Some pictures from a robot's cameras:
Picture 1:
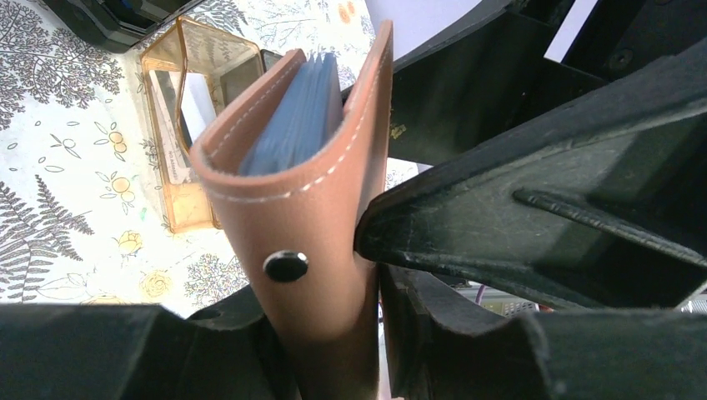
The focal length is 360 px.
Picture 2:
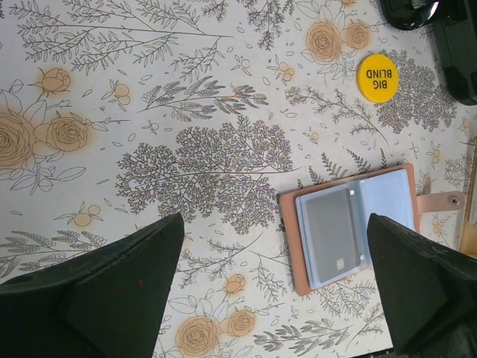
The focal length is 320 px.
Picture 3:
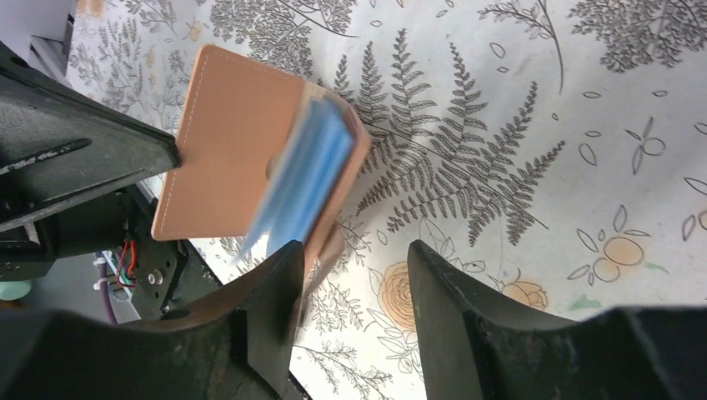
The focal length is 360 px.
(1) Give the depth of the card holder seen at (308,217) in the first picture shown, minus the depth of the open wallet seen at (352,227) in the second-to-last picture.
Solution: -0.276 m
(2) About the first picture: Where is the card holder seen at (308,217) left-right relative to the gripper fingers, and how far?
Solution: left: 0.004 m
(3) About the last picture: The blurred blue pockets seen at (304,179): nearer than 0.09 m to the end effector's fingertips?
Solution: yes
